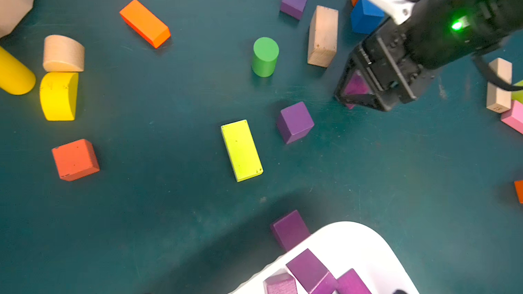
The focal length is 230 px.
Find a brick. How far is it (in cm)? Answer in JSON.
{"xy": [74, 155], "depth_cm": 22.5}
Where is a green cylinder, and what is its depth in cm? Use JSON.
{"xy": [266, 47], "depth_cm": 26.5}
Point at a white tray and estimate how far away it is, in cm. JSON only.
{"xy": [369, 259], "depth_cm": 24.0}
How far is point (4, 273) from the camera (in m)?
0.210
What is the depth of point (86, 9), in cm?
27.0
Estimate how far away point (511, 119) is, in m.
0.331
